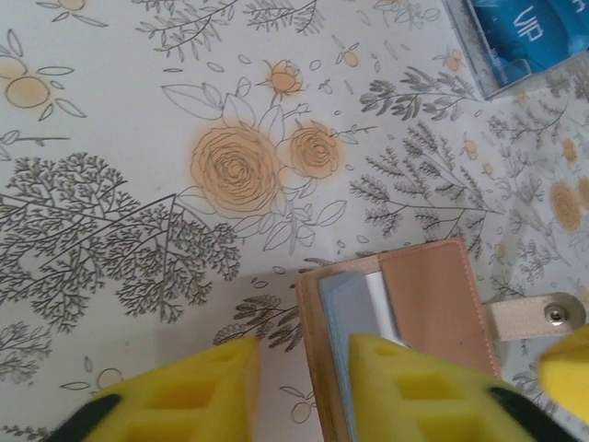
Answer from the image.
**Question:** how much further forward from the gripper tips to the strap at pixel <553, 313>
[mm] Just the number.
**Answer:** 80

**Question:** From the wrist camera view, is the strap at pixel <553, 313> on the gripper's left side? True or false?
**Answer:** false

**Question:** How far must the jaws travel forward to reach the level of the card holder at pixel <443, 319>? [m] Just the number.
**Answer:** 0.073

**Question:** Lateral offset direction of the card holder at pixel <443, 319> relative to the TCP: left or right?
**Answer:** right

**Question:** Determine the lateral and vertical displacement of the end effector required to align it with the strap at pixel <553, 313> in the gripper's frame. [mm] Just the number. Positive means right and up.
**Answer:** 135, -55

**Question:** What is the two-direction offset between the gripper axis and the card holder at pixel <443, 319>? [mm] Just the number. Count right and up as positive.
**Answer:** 72, -53

